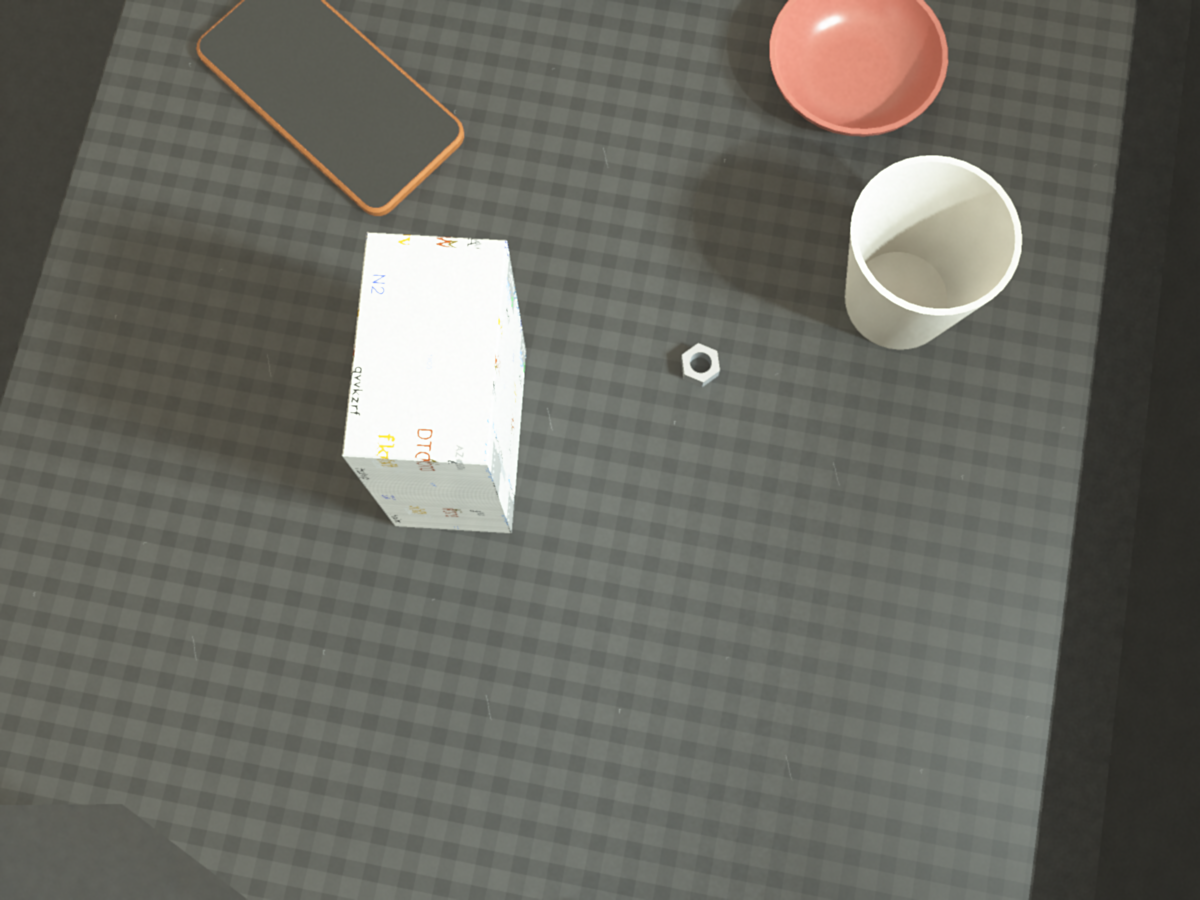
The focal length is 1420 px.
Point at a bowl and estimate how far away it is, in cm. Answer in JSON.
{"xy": [858, 62], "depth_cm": 82.5}
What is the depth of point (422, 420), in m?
0.610
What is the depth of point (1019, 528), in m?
0.763
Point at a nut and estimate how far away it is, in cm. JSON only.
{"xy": [704, 354], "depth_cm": 77.9}
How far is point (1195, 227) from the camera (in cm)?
137.8
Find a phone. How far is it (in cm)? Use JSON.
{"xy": [333, 97], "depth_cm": 81.6}
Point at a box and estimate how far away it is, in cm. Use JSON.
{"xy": [437, 382], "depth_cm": 61.4}
